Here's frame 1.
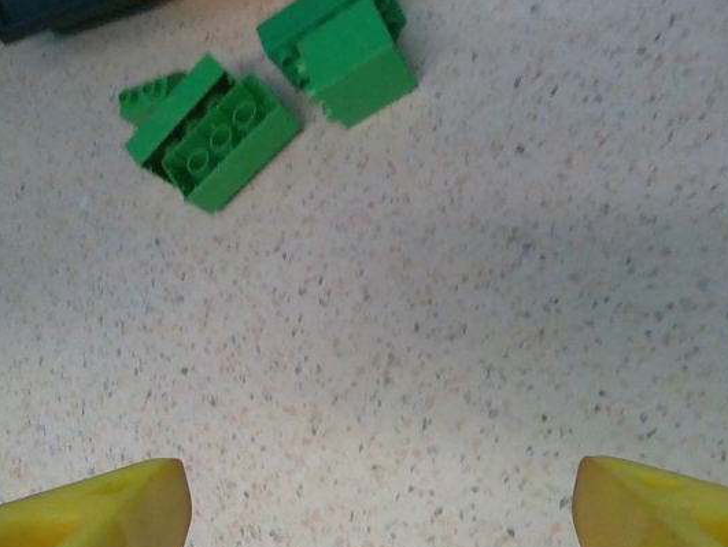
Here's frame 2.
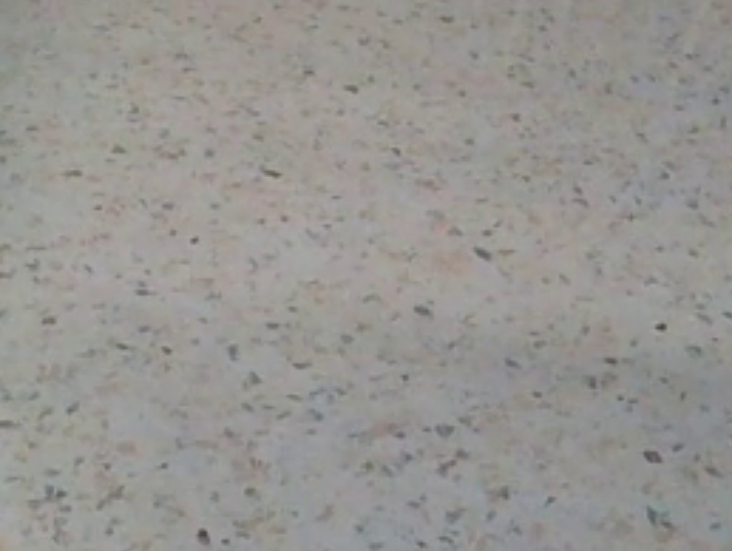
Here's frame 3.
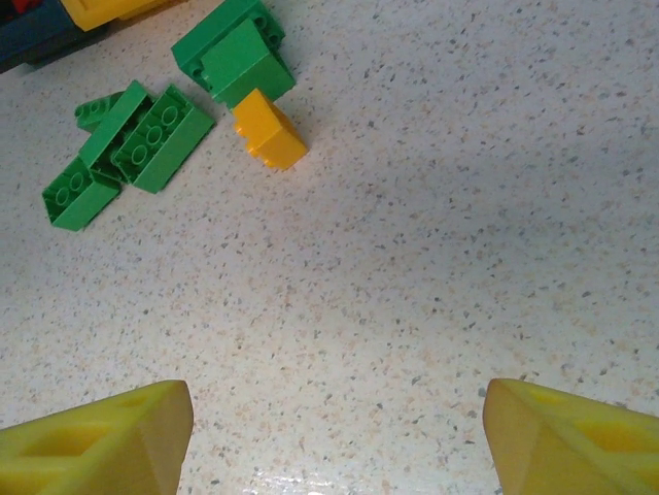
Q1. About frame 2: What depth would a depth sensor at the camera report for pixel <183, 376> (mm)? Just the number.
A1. 232

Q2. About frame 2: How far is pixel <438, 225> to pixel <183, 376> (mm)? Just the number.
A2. 81

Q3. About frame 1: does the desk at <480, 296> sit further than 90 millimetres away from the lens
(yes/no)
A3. yes

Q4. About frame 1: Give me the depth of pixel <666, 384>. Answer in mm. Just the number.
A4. 173

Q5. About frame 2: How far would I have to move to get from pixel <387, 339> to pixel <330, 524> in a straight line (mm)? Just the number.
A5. 52

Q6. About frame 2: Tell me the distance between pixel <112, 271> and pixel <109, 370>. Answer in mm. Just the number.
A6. 31

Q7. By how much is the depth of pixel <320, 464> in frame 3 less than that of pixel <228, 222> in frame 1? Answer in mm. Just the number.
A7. 77

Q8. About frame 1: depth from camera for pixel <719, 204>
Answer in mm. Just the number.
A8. 182

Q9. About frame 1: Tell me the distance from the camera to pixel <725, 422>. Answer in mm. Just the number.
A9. 163

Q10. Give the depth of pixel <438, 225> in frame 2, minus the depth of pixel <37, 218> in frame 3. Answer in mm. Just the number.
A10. -43

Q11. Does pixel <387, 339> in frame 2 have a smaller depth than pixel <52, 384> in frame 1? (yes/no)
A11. yes

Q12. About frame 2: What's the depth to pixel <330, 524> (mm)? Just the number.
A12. 209

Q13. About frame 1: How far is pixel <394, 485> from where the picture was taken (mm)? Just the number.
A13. 199

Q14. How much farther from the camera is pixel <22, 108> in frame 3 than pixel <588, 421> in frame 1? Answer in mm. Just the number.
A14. 186

